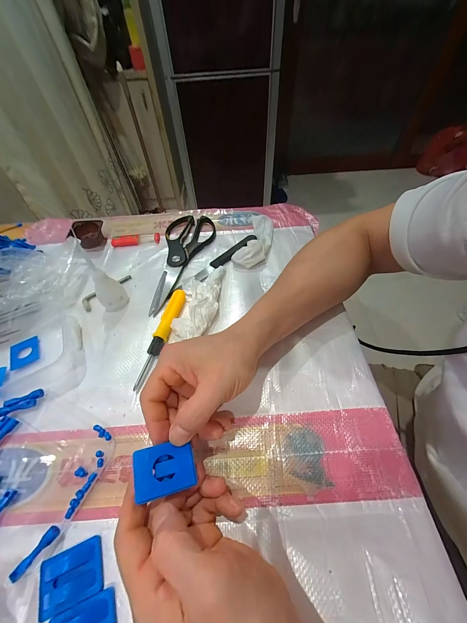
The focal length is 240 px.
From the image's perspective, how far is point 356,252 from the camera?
0.297 metres

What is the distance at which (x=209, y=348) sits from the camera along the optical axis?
212 millimetres

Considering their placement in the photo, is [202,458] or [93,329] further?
[93,329]

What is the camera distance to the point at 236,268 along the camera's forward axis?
1.252 ft

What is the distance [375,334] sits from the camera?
1205 mm

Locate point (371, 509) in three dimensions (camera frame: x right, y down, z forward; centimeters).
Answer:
(11.6, 16.6, 20.6)

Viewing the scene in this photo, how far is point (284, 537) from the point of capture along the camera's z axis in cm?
19.8

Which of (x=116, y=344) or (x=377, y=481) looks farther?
(x=116, y=344)

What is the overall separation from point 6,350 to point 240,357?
0.318 meters

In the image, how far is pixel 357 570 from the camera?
18.5 centimetres

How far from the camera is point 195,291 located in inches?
13.61

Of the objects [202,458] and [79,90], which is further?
[79,90]

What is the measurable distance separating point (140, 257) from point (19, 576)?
0.370m

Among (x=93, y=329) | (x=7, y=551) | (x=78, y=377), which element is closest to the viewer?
(x=7, y=551)

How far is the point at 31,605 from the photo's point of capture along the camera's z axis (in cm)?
18.3

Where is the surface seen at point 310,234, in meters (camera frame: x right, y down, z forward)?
(0.139, -0.138, 0.440)

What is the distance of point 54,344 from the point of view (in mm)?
315

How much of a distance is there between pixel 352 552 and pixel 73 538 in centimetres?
22.7

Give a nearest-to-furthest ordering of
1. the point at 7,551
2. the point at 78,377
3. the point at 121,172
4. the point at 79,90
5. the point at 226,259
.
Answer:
the point at 7,551 < the point at 78,377 < the point at 226,259 < the point at 79,90 < the point at 121,172

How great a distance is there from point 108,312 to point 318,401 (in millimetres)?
298

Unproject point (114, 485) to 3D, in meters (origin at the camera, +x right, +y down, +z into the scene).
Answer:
(-0.109, 0.159, 0.223)

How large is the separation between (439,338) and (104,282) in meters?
1.368

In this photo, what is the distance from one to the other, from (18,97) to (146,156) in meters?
0.855
